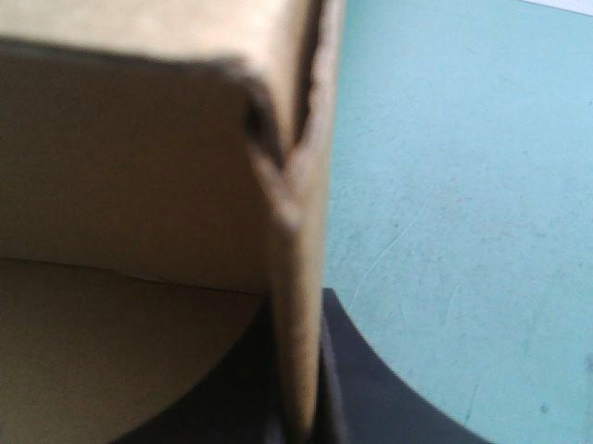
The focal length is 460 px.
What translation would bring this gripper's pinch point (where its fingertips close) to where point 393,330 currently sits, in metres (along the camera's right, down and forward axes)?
(0.050, 0.036, 0.116)

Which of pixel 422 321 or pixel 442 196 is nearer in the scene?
pixel 422 321

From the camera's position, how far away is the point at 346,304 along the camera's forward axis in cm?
24.5

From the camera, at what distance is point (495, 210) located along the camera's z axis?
292 millimetres

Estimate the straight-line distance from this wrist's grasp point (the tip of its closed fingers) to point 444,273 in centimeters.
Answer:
16.2

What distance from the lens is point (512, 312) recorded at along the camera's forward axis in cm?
24.9

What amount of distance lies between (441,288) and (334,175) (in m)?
0.10

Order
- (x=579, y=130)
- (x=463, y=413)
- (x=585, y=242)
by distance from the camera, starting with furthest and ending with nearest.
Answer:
(x=579, y=130) → (x=585, y=242) → (x=463, y=413)

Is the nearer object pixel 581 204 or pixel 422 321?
pixel 422 321

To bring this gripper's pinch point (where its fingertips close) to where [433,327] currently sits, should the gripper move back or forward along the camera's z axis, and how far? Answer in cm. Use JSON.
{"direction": "forward", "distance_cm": 11.8}

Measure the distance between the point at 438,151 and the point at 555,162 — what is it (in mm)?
81

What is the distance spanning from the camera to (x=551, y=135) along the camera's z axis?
0.34 meters

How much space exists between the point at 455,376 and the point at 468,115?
19.8 centimetres

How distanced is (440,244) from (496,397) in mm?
86

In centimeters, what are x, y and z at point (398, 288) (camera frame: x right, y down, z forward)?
(5.7, 4.9, 25.4)

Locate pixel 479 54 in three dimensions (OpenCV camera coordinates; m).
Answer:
(0.157, -0.125, 0.392)

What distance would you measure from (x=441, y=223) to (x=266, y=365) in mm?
223

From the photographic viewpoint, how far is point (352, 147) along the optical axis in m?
0.32

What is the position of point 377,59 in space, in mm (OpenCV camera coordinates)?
(68, -117, 379)

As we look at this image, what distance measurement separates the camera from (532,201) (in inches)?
11.74

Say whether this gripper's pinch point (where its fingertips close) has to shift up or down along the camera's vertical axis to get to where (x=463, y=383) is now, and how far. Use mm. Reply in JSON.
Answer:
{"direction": "down", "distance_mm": 57}

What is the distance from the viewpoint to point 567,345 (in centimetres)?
23.9

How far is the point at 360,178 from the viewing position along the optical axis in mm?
302

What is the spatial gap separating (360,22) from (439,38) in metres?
0.07

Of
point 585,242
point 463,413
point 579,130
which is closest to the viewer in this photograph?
point 463,413

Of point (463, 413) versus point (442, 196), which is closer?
point (463, 413)

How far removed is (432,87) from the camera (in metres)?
0.36
